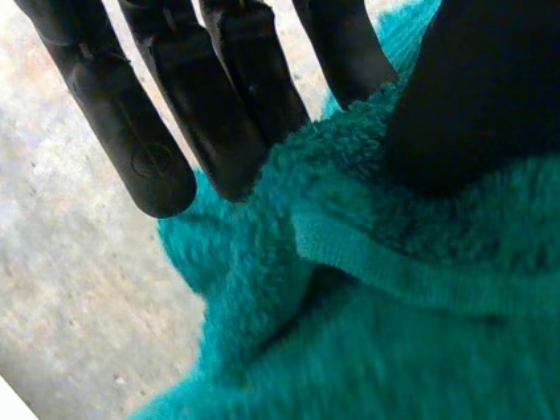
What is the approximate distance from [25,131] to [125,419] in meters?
0.240

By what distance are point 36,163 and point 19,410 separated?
0.187 meters

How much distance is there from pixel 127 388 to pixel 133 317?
5.3 centimetres

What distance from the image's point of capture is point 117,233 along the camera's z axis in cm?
41.5

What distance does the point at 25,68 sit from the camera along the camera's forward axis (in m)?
0.435

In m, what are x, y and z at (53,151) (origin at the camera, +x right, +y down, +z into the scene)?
(-0.182, -0.047, 0.425)

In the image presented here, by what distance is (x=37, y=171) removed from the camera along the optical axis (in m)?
0.423

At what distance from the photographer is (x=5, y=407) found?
377mm

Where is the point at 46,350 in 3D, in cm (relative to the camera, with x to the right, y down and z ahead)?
(-17.7, 10.7, 40.3)

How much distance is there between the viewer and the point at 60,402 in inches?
15.66

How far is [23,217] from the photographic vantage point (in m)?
0.418

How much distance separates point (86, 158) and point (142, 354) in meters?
0.162

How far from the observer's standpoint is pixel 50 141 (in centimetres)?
42.6

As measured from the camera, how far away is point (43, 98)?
1.415 ft

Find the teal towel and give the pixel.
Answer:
[473, 349]
